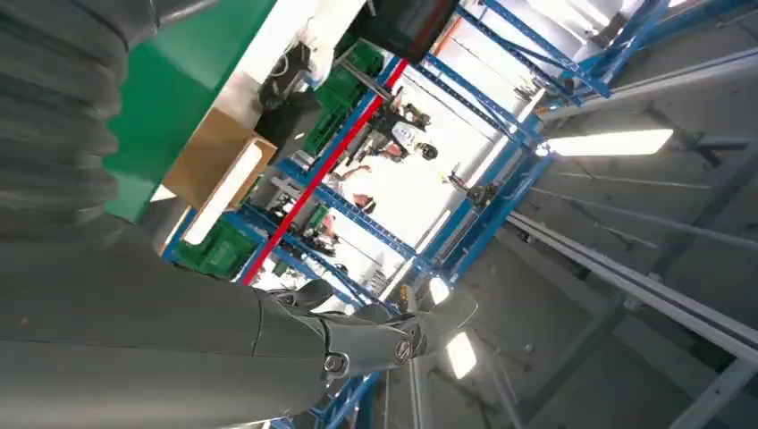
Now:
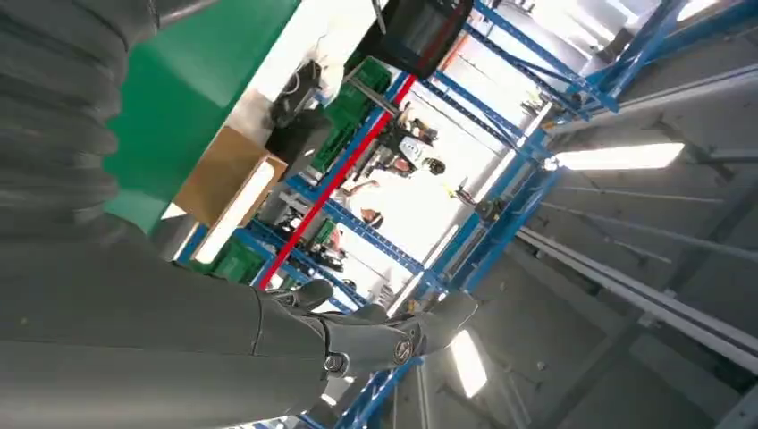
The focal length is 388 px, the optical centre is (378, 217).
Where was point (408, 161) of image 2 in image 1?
[401, 146]
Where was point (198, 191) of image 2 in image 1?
[186, 173]
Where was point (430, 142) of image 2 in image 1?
[423, 127]
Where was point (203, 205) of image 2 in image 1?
[191, 186]
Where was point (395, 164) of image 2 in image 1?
[388, 149]
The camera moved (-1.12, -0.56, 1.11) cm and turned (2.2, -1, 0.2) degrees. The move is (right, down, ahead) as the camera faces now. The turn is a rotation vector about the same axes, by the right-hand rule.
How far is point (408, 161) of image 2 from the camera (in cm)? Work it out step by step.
Match in image 1: (401, 146)
Lens distortion: small
Without the rotation = (401, 146) rotated by (-2.2, 1, -0.2) degrees = (407, 161)
Disparity in x = 407 - 408 = -1 px, too small to triangulate
Estimated depth ≈ 427.1 cm
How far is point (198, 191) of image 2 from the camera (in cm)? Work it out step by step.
Match in image 1: (186, 173)
Lens distortion: small
Without the rotation = (186, 173) rotated by (-2.2, 1, -0.2) degrees = (195, 189)
Disparity in x = 195 - 198 = -3 px, too small to triangulate
Estimated depth ≈ 86.3 cm
